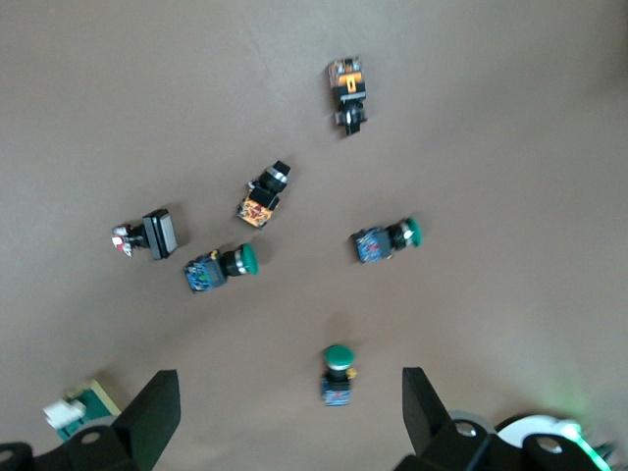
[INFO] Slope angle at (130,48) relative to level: 0 degrees
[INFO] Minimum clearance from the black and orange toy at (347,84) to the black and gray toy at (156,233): 8.2 inches
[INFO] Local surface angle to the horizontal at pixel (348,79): 4 degrees
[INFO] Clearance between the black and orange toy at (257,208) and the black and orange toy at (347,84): 2.8 inches
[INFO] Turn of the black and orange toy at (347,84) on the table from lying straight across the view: 80 degrees
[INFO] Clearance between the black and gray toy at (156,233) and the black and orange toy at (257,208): 2.8 inches
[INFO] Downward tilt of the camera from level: 72 degrees
